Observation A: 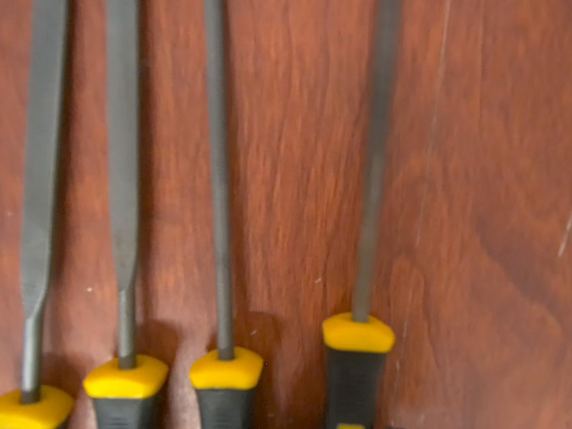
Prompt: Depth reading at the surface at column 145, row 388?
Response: roughly 0.091 m

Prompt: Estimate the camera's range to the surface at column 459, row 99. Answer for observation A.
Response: roughly 0.084 m

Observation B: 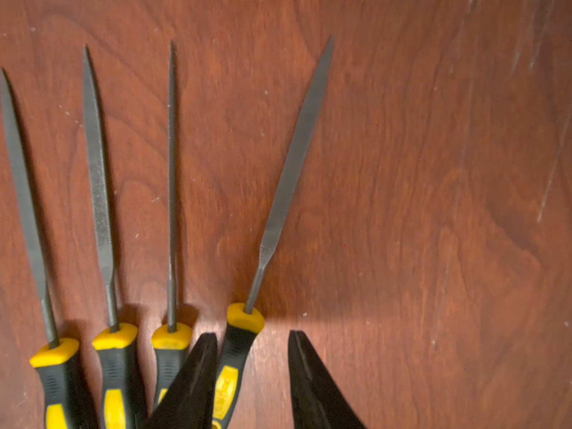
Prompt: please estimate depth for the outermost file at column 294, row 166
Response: roughly 0.106 m

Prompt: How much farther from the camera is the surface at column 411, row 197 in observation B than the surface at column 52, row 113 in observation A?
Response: 0.022 m

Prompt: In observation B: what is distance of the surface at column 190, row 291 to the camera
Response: roughly 0.108 m

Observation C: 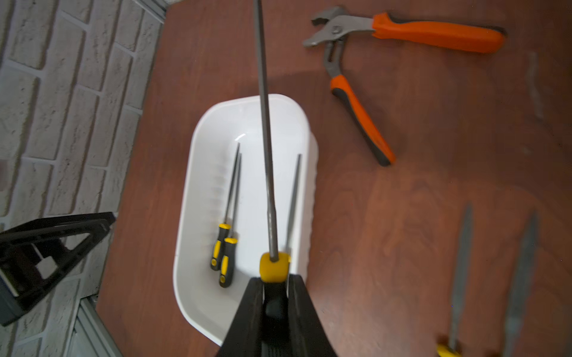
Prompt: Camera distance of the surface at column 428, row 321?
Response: roughly 0.176 m

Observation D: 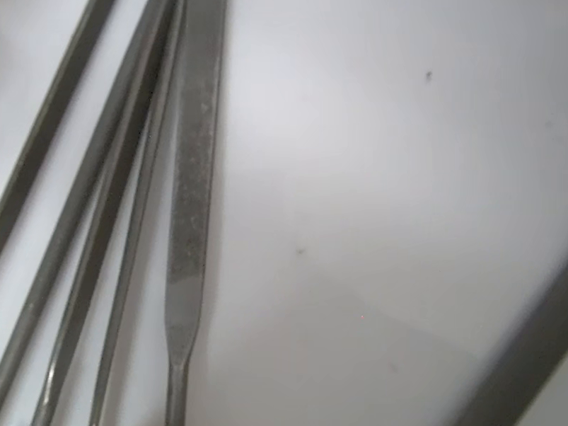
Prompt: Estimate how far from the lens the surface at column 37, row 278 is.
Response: roughly 0.088 m

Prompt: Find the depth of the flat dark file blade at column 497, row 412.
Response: roughly 0.095 m

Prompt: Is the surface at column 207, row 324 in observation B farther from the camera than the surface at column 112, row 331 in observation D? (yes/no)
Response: yes

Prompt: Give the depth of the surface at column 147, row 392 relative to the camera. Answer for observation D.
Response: roughly 0.091 m

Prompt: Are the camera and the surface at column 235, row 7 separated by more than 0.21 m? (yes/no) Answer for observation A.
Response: no

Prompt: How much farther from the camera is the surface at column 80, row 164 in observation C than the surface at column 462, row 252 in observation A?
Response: 0.358 m

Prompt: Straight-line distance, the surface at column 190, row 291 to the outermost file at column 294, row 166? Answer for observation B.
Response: roughly 0.072 m

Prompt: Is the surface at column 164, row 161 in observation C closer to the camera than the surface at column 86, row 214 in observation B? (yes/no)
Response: no

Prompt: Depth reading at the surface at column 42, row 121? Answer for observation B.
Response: roughly 0.092 m

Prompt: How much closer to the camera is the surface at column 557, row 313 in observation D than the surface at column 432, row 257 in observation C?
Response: 0.084 m

